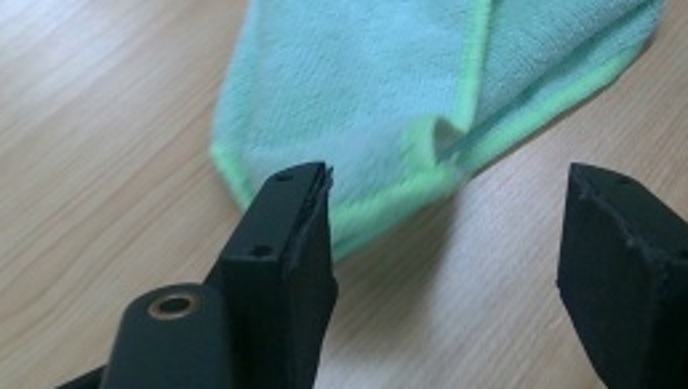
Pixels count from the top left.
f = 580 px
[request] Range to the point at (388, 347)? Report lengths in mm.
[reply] approx. 165 mm
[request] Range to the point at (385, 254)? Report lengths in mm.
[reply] approx. 180 mm
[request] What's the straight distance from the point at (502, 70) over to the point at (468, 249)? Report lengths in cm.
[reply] approx. 6.0 cm
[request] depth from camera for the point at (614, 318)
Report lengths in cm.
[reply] approx. 8.4 cm
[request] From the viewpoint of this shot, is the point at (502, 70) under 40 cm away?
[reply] yes
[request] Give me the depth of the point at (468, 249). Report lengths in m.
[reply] approx. 0.177 m
